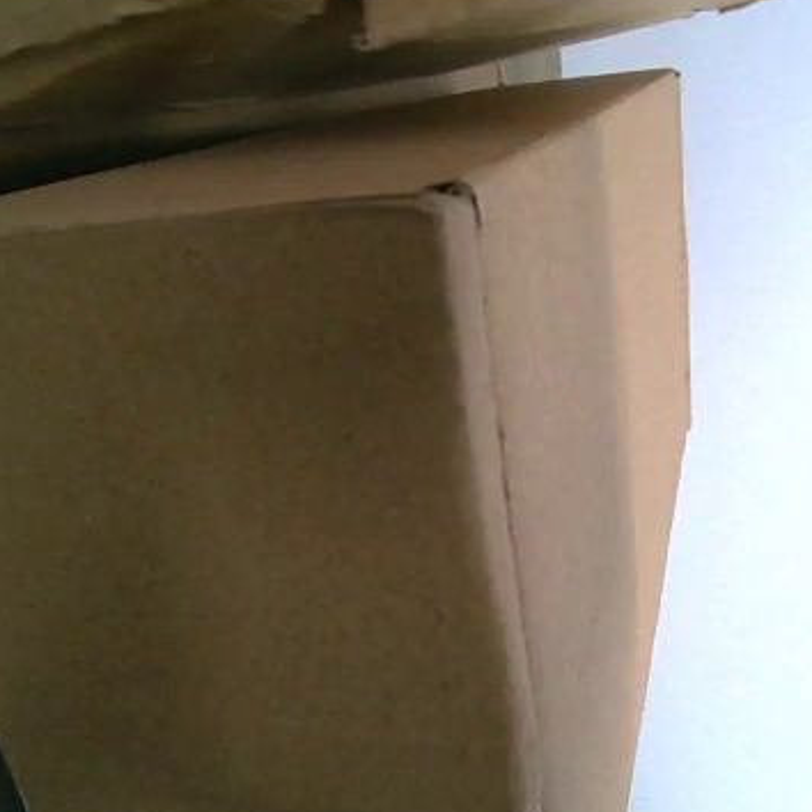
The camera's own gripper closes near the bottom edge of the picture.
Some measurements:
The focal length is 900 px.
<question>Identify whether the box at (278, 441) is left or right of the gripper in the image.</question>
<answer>Left</answer>
